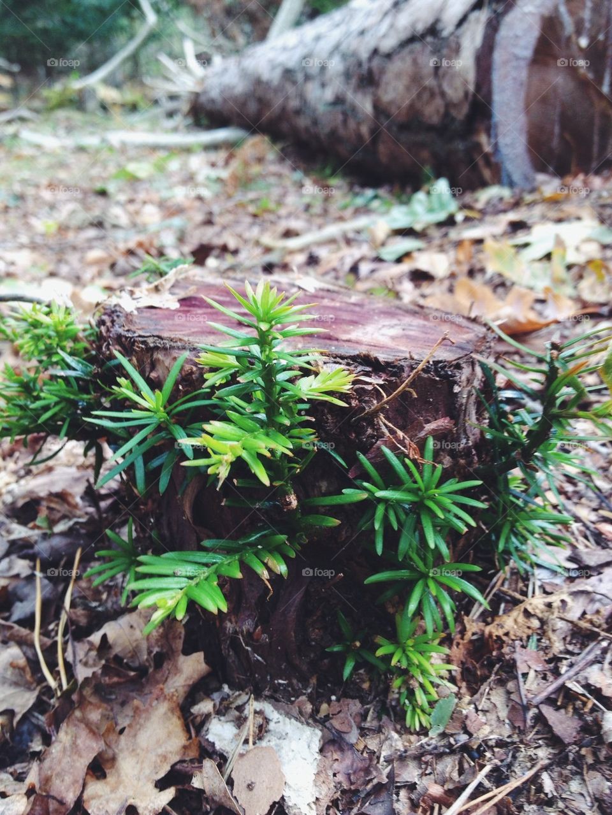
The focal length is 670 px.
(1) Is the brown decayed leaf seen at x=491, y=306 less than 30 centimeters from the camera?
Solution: no
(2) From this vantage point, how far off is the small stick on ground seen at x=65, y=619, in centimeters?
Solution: 30.3 centimeters
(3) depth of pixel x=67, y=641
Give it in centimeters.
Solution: 29.9 centimeters
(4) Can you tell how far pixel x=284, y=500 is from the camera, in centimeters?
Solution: 22.6 centimeters
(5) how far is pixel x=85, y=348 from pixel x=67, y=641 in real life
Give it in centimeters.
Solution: 13.2 centimeters
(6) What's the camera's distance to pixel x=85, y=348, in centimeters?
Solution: 30.2 centimeters
